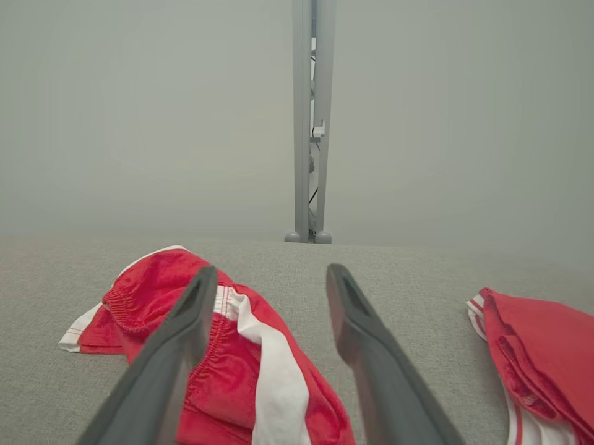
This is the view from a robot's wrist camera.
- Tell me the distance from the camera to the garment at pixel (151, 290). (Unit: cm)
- 27.9cm
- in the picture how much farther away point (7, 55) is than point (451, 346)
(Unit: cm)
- 33.0cm
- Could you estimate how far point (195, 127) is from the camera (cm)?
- 66.5cm
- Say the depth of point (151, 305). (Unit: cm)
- 26.3cm
